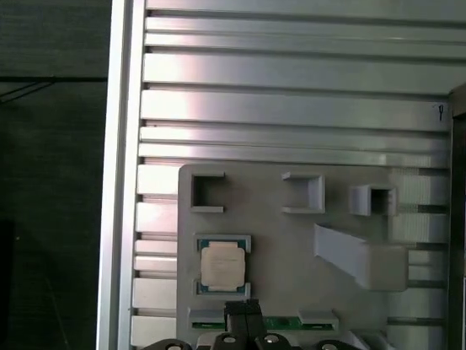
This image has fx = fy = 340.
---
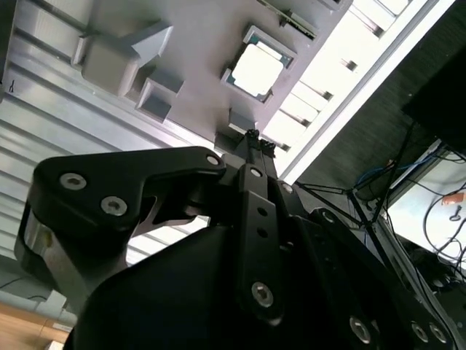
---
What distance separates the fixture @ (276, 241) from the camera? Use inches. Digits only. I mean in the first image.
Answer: 13.6
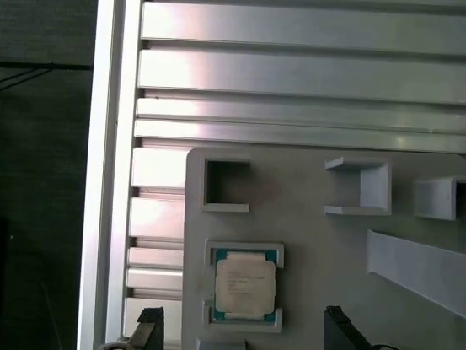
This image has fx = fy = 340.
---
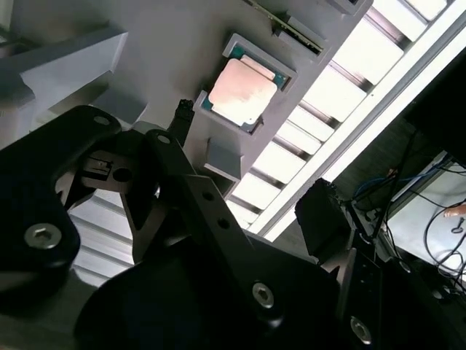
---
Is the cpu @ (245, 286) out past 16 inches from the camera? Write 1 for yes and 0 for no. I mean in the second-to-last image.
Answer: 0
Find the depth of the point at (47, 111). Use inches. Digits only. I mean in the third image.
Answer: 44.5
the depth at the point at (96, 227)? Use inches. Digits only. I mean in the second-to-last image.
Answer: 10.3
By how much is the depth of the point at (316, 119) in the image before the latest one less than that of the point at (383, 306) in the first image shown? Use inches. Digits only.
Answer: 3.0
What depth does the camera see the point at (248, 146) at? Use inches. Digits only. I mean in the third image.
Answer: 10.6
